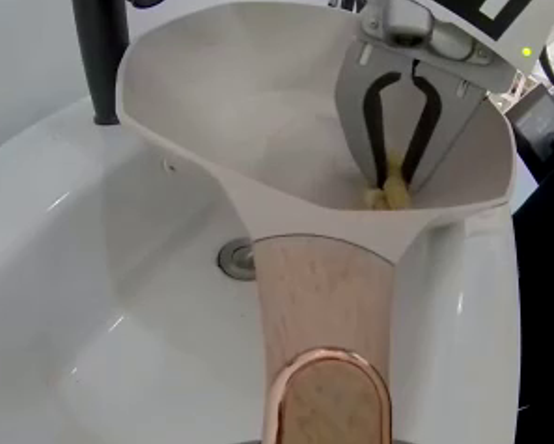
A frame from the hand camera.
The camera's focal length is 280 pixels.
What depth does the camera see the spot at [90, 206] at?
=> Its depth is about 198 mm.
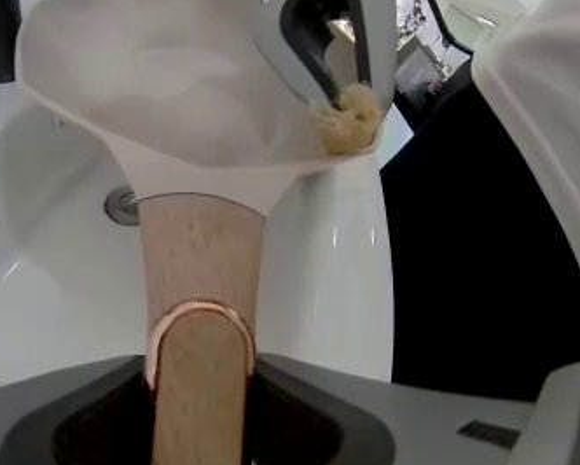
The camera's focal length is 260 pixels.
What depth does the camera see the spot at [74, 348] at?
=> Its depth is about 146 mm.
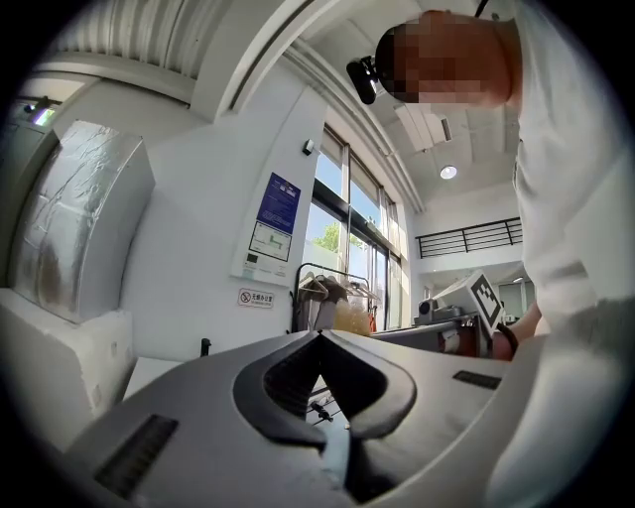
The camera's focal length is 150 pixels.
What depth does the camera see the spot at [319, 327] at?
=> Its depth is about 1107 mm.
